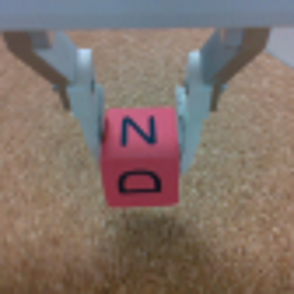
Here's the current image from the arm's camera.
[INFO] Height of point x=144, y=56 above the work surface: 0.0 centimeters
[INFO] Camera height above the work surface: 19.4 centimeters
